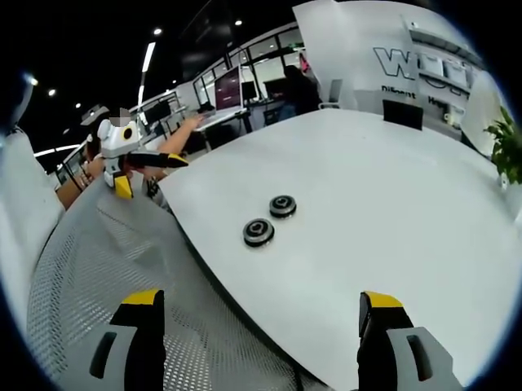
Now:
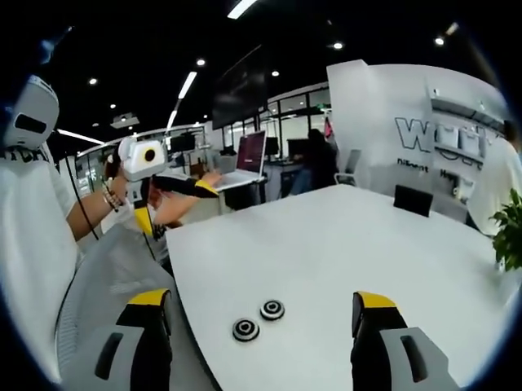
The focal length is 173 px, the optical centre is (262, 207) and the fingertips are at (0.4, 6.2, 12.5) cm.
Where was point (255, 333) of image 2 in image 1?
[269, 233]
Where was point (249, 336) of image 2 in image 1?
[262, 236]
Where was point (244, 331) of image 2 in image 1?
[256, 232]
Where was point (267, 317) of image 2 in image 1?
[278, 214]
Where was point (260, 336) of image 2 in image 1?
[275, 235]
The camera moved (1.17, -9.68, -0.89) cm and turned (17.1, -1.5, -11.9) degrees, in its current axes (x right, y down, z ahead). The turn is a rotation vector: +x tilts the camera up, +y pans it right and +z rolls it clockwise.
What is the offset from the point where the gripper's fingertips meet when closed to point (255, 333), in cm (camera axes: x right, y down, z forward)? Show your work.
Match in image 1: (269, 233)
Lens distortion: too large to triangulate
Depth by eye ≈ 21.8 cm
Right of the camera ≈ -1.1 cm
Down from the camera ≈ 19.8 cm
From the fingertips = (right, down, depth) - fingertips = (-1.1, 19.8, 21.8) - (0.4, 6.2, 12.5) = (-1.5, 13.6, 9.3) cm
Between the fingers? no
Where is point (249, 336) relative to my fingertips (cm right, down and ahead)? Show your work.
Match in image 1: (262, 236)
Lens distortion: too large to triangulate
Depth by eye ≈ 21.3 cm
Right of the camera ≈ -2.1 cm
Down from the camera ≈ 19.9 cm
From the fingertips = (right, down, depth) - fingertips = (-2.1, 19.9, 21.3) - (0.4, 6.2, 12.5) = (-2.5, 13.7, 8.8) cm
Between the fingers? no
